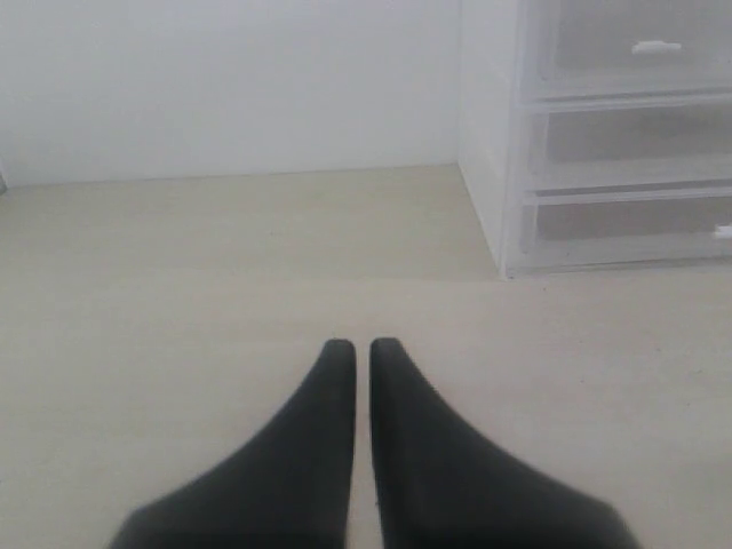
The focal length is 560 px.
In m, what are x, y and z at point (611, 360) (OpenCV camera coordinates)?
(0.166, 0.075, 0.380)

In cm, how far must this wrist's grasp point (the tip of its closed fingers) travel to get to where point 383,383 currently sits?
2.6

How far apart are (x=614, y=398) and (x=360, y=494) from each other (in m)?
0.168

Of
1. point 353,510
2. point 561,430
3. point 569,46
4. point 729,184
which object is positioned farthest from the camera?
point 729,184

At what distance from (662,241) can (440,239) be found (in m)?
0.183

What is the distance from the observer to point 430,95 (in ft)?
2.059

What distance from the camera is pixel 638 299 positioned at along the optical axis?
0.435 metres

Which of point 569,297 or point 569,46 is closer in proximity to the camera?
point 569,46

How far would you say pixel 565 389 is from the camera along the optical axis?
0.360m

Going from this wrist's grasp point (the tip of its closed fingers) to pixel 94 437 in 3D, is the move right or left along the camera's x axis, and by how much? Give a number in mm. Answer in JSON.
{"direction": "left", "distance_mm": 167}

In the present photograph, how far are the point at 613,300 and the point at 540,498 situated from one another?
414 mm

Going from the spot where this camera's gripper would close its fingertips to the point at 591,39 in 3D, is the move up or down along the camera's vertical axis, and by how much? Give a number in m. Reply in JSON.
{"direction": "up", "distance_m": 0.172}

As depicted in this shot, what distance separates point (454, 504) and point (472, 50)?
0.528m

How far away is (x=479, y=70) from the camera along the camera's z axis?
506 millimetres

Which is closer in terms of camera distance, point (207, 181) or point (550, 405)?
point (550, 405)

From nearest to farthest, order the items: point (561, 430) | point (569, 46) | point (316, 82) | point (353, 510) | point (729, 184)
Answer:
point (353, 510) < point (561, 430) < point (569, 46) < point (729, 184) < point (316, 82)

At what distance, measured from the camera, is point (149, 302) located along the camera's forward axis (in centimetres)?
46.9

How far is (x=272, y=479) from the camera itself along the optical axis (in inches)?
2.52

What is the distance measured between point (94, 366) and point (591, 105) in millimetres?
397

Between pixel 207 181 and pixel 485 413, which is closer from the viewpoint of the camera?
pixel 485 413

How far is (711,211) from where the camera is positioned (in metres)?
0.445

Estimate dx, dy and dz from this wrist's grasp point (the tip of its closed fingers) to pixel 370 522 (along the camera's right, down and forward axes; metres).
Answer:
(0.001, 0.109, 0.172)

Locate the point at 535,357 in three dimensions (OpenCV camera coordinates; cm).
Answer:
(11.7, 7.4, 38.6)

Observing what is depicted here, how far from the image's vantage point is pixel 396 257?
50.5 cm

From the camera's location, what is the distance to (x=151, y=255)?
53.2 cm

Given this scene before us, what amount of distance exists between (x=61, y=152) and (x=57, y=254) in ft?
0.584

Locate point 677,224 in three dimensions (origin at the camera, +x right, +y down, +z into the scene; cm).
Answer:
(25.0, -1.9, 45.3)
